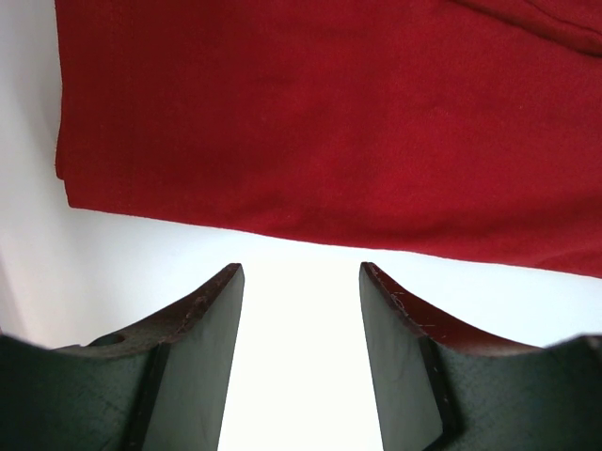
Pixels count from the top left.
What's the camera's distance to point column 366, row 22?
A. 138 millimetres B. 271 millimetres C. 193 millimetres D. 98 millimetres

A

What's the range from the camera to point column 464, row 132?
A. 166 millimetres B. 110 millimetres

A

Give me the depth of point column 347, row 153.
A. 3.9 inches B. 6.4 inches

B

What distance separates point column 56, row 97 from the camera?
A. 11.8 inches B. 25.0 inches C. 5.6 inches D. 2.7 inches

C

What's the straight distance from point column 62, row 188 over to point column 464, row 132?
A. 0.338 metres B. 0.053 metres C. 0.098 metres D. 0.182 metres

D

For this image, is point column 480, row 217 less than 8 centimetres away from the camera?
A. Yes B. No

B

